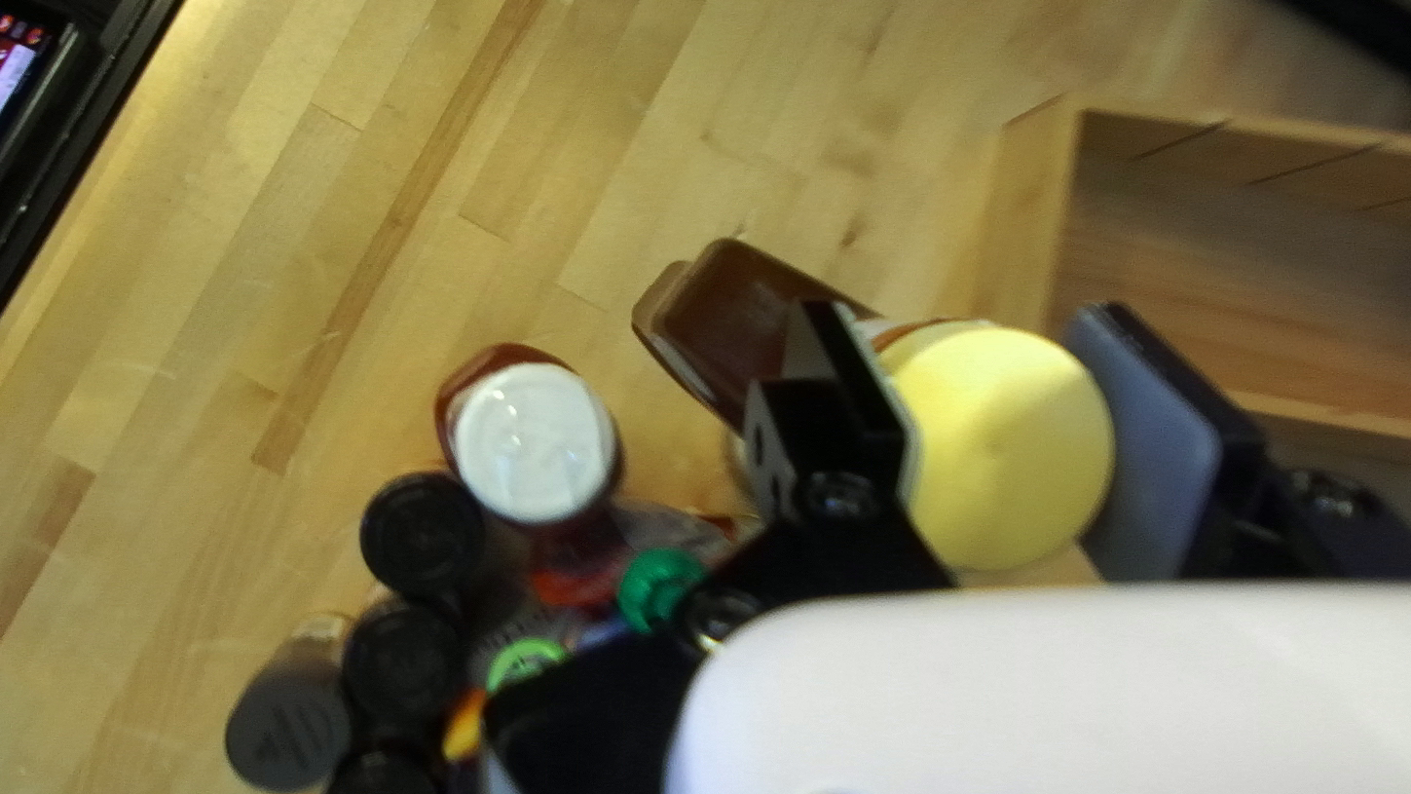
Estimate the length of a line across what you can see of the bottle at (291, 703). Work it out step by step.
Physical size ≈ 3.8 cm
Edges: (235, 706), (345, 702)
Apparent size = √((345 − 235)² + (706 − 702)²) = 110 px
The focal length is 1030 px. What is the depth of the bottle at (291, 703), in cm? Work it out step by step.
Depth = focal length × physical size ÷ apparent size = 1030 × 3.8 ÷ 110 = 35.6 cm
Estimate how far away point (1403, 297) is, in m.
0.518
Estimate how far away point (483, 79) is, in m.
0.483
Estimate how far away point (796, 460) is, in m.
0.125
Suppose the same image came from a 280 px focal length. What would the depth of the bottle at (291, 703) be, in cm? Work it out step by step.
Depth = focal length × physical size ÷ apparent size = 280 × 3.8 ÷ 110 = 9.7 cm
